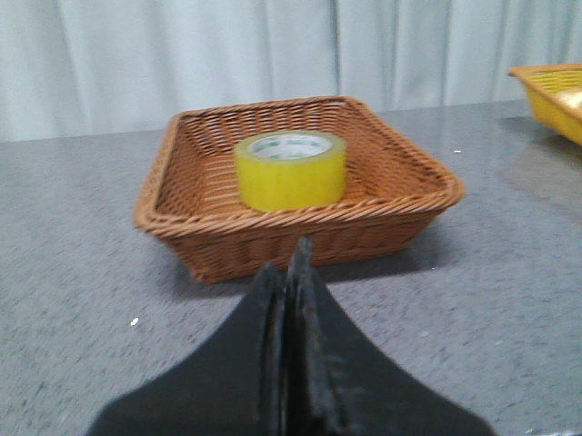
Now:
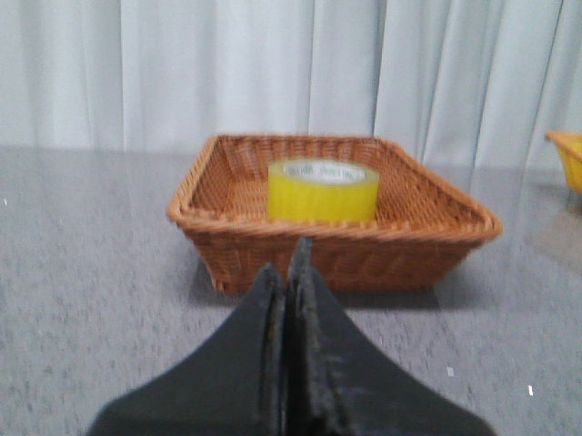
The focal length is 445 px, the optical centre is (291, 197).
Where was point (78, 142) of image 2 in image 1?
[39, 131]
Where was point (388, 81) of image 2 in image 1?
[349, 30]
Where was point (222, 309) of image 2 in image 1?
[205, 301]
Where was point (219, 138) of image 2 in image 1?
[182, 117]
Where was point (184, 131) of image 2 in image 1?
[147, 107]
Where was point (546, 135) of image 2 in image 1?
[510, 72]
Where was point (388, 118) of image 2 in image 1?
[353, 69]
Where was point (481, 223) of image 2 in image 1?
[445, 186]
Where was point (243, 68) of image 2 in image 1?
[198, 34]
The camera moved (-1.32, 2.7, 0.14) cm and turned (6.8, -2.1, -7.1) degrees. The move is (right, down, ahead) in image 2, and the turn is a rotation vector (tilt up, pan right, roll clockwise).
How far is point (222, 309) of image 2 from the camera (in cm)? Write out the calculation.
Same point in image 1: (205, 301)
Lens distortion: small
Corrected for the turn = (205, 301) rotated by (-6.8, 2.1, 7.1) degrees = (203, 347)
Shift in y = 347 − 309 = 38 px
Pixels from centre = 347 − 197 = 150 px
Depth = (focal length × move down − pixels from centre × move ahead) / shift = (445 × 2.7 − 150 × 0.14) / 38 = (1201.5 − 21) / 38 = 1180.5 / 38 = 31.1 cm
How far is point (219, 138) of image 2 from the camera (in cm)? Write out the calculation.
Same point in image 1: (182, 117)
Lens distortion: small
Corrected for the turn = (182, 117) rotated by (-6.8, 2.1, 7.1) degrees = (208, 159)
Shift in y = 159 − 138 = 21 px
Pixels from centre = 159 − 197 = -38 px
Depth = (focal length × move down − pixels from centre × move ahead) / shift = (445 × 2.7 − (-38) × 0.14) / 21 = (1201.5 − (-5.32)) / 21 = 1206.82 / 21 = 57.5 cm
